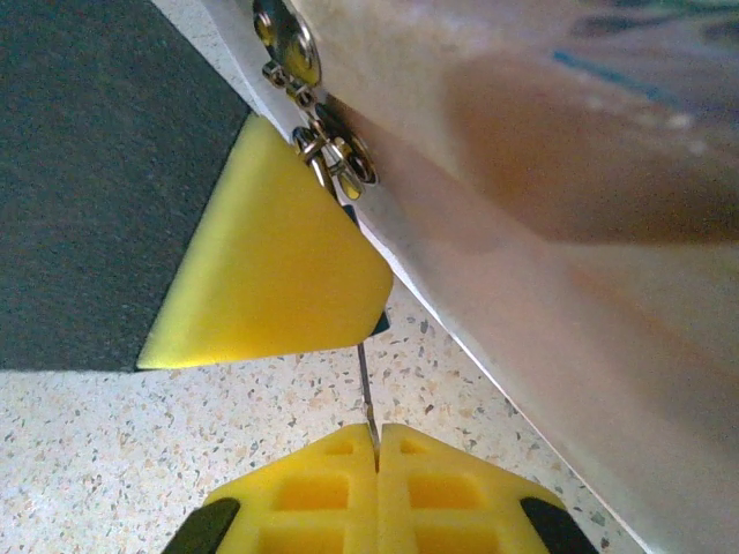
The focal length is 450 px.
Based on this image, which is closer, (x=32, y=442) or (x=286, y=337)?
(x=286, y=337)

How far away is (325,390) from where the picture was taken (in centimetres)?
16.9

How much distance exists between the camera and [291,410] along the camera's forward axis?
0.17 metres

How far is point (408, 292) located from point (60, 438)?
182mm

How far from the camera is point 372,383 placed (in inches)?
6.40

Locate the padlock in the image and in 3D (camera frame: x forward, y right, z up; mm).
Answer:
[378,326], at (86, 1, -8)

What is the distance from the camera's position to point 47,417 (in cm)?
22.4

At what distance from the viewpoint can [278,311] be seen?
6.6cm

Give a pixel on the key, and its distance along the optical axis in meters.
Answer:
(365, 387), 0.160 meters

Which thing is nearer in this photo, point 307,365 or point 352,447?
point 352,447

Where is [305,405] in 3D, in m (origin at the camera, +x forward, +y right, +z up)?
(0.170, -0.025, -0.047)

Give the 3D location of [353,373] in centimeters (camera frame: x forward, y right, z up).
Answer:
(16.7, -0.6, -3.4)

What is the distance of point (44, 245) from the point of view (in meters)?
0.05

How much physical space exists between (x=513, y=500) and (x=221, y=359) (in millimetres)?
45

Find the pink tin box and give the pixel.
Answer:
(554, 231)

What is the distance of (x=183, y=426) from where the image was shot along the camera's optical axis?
0.19m

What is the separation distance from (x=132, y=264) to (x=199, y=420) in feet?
0.49

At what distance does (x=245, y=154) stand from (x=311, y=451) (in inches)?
2.00

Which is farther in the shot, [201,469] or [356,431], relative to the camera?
[201,469]

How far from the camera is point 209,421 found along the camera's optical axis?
184 mm
